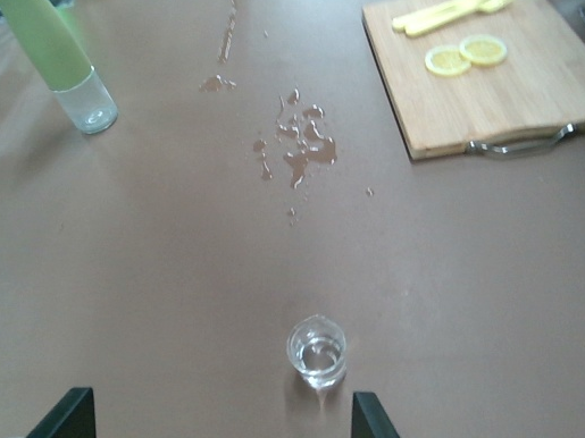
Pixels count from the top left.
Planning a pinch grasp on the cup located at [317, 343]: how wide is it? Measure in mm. Approximately 67 mm.
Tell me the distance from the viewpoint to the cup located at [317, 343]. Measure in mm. The cup located at [317, 343] sits about 419 mm away.
